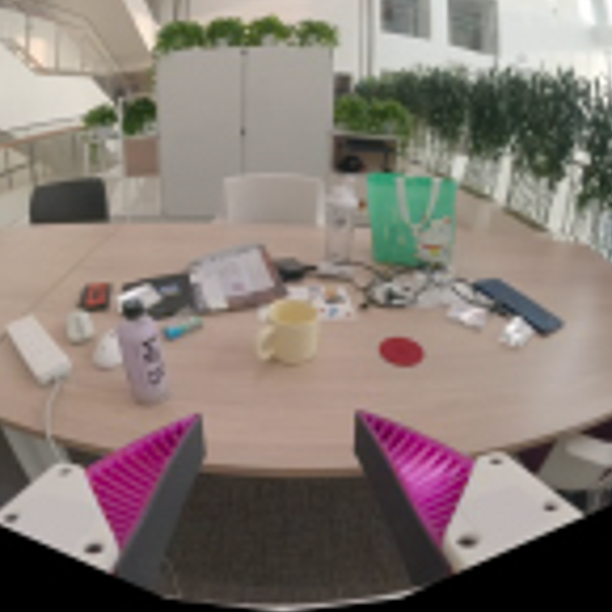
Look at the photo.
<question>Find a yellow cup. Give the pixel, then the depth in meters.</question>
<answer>(293,331), 0.63 meters</answer>
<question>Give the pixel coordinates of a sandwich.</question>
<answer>not in the image</answer>
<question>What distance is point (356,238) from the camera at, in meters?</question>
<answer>1.25 meters</answer>
